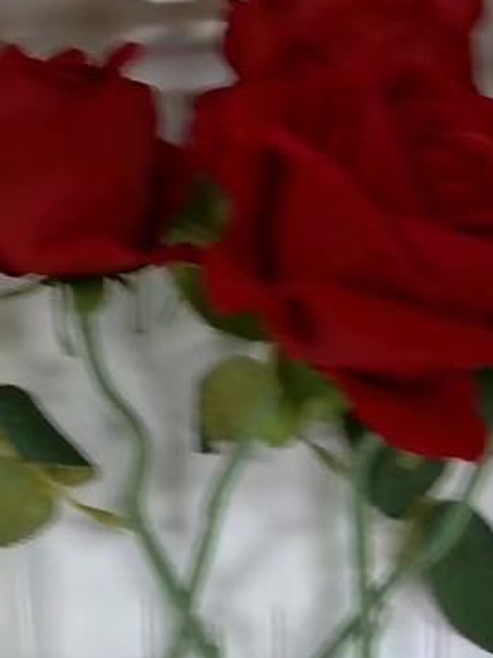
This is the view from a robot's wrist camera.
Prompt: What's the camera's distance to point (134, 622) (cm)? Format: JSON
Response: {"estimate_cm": 26.5}

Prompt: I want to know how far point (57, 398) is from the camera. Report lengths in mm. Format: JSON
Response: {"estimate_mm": 261}

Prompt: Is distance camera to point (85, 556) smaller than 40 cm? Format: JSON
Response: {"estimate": true}

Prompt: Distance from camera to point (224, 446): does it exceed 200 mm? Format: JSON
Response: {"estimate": true}

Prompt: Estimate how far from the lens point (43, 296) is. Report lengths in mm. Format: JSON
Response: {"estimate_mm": 260}

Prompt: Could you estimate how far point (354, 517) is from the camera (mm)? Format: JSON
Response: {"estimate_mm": 241}

